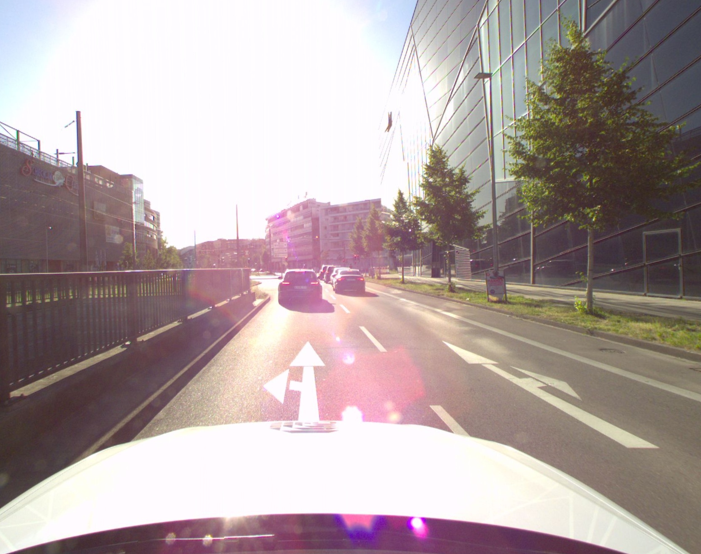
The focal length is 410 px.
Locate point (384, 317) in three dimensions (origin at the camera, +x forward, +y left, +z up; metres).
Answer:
(12.67, -0.93, -1.19)

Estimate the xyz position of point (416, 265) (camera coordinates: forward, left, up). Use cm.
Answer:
(4510, -664, 126)

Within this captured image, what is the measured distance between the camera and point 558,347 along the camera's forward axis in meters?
8.41

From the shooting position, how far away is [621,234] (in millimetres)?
16580

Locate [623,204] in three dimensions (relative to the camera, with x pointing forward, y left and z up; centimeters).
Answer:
(1064, -636, 171)

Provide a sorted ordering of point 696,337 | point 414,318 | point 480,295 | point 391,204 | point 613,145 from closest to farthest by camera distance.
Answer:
point 696,337 < point 613,145 < point 414,318 < point 480,295 < point 391,204

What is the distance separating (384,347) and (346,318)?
166 inches

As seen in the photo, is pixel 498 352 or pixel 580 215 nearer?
pixel 498 352

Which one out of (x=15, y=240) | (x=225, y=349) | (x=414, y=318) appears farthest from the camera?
(x=15, y=240)

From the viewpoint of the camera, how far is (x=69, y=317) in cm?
381

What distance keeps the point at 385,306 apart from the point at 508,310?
4360 millimetres

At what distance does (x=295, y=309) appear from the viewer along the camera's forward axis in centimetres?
1470

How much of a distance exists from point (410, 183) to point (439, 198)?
26.4 m

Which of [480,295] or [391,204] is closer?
[480,295]

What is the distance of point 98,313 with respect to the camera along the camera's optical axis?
4.41 meters

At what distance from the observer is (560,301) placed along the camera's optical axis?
15.2 metres

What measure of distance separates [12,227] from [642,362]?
77.5 meters

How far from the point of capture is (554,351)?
7901 mm

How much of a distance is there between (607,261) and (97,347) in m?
18.2

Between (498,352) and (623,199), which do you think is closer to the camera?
(498,352)

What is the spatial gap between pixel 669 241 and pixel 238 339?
14.1 meters

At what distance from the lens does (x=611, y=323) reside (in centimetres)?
1039

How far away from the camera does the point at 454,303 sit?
676 inches
